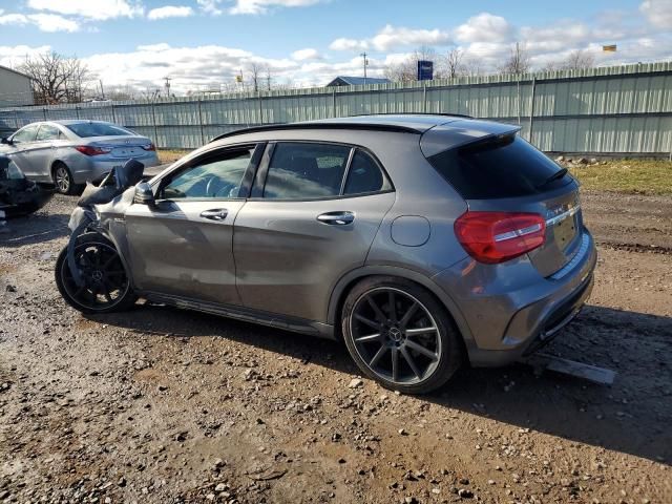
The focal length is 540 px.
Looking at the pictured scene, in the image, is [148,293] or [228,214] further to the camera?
[148,293]

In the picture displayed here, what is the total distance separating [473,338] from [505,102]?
52.1ft

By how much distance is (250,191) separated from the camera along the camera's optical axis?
3945 millimetres

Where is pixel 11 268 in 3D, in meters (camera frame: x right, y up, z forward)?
(-4.02, -0.20, 6.72)

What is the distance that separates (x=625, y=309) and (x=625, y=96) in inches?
528

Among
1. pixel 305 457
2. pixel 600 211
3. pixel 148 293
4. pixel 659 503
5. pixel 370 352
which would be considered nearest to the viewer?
pixel 659 503

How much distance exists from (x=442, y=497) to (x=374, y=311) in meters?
1.20

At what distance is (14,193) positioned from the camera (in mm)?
9328

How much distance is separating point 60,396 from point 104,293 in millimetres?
1508

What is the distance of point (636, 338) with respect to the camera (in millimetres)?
4051

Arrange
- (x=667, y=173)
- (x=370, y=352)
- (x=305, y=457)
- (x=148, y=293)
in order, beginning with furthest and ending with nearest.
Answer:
(x=667, y=173) → (x=148, y=293) → (x=370, y=352) → (x=305, y=457)

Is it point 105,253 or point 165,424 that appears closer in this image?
point 165,424

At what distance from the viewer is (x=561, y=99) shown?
16.5 m

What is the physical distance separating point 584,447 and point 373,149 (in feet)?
6.85

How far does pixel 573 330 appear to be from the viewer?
13.8 ft

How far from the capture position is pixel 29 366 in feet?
13.4

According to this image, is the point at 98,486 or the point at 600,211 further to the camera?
the point at 600,211

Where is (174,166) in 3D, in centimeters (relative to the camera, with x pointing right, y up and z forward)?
(-131, 69, 441)

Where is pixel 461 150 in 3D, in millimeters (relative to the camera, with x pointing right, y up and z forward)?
(755, 610, 3273)

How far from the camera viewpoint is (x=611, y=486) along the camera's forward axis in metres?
2.59

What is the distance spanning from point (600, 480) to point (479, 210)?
1.47m

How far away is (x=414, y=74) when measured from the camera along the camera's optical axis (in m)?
47.6

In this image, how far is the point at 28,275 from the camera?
639 cm
